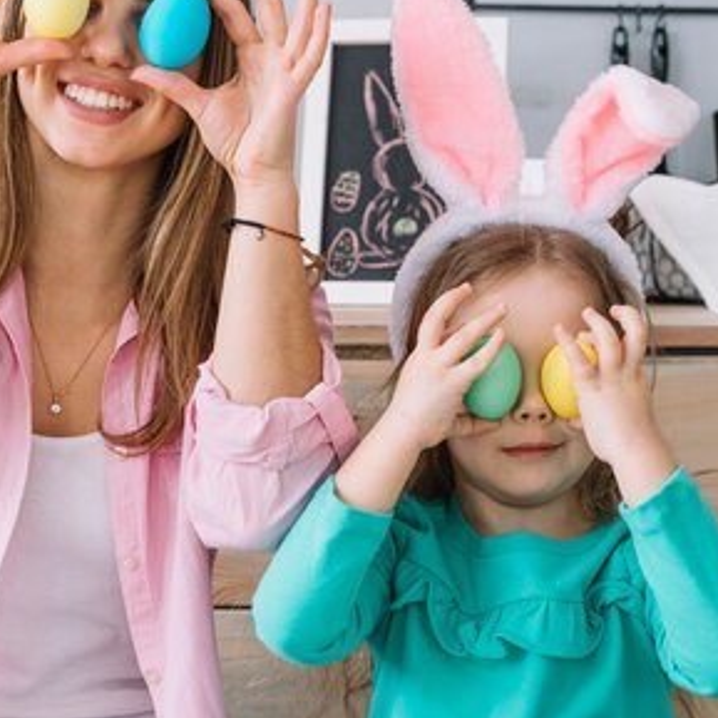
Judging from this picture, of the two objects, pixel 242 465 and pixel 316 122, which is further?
pixel 316 122

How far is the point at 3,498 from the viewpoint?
152cm

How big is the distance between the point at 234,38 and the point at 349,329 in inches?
30.3

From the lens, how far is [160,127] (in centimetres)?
152

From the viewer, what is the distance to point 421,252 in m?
1.55

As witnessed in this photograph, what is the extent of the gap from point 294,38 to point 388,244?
1032 millimetres

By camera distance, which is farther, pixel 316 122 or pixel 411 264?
pixel 316 122

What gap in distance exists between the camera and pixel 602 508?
154 cm

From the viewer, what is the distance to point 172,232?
1572 millimetres

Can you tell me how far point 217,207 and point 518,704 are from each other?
48 centimetres

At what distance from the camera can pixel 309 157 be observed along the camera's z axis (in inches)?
99.2

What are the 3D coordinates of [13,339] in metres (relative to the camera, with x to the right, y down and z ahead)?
(-0.28, -0.02, 1.54)

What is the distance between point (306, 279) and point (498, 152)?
183 millimetres

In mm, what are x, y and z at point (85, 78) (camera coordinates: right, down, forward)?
(-216, -222, 1477)

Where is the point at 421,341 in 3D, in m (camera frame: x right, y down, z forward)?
(0.04, -0.01, 1.38)

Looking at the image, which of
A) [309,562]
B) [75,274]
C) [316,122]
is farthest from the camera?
[316,122]

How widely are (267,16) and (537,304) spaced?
31cm

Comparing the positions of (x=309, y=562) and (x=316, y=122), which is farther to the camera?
(x=316, y=122)

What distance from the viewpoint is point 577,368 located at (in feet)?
4.42

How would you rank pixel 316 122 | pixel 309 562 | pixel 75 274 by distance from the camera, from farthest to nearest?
pixel 316 122 > pixel 75 274 > pixel 309 562

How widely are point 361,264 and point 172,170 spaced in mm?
884

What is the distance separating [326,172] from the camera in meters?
2.51

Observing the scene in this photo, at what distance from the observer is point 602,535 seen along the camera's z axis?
1.48 metres
